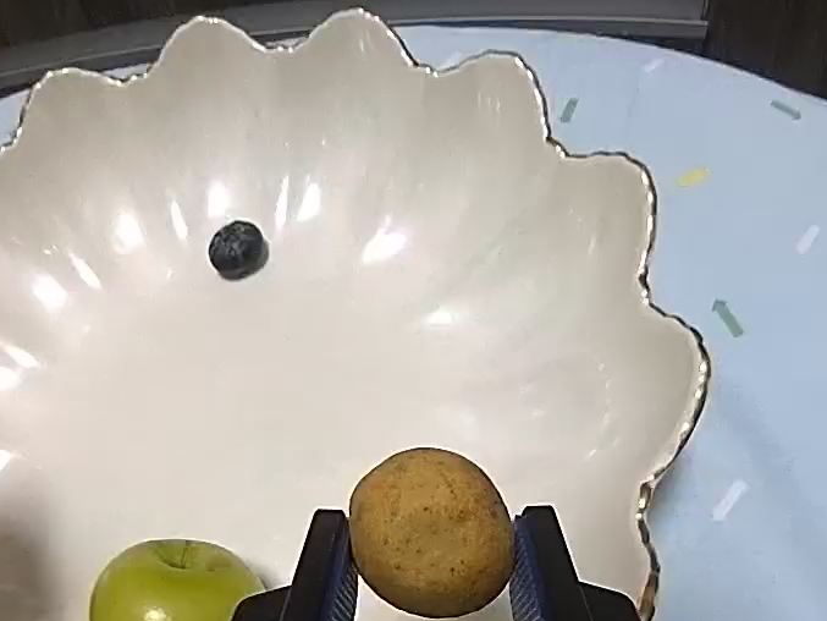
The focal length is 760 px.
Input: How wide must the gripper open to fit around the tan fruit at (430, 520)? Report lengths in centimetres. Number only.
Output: 2.4
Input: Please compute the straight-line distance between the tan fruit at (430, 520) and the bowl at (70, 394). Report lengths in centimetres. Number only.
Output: 20.1
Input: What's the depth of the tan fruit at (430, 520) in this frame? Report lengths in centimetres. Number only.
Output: 10.9
